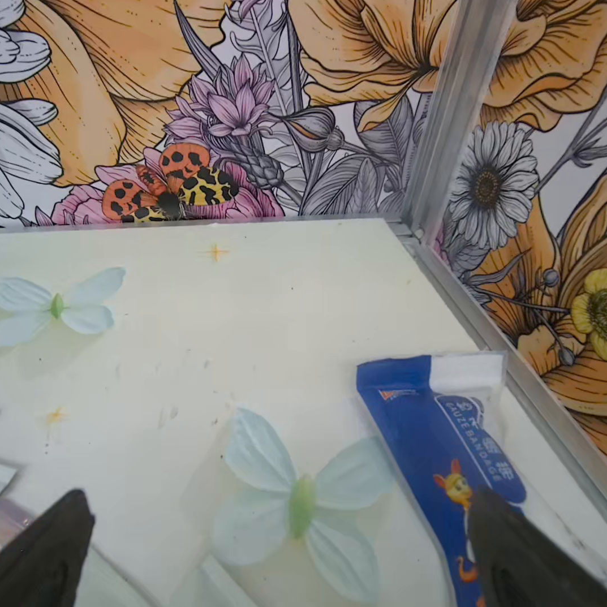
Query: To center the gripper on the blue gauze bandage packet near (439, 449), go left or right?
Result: Right
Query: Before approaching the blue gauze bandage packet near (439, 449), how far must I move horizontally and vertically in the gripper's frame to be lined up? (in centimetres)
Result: Right: 9.8 centimetres, down: 10.6 centimetres
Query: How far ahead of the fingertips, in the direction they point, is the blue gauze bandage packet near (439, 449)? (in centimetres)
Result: Roughly 10.7 centimetres
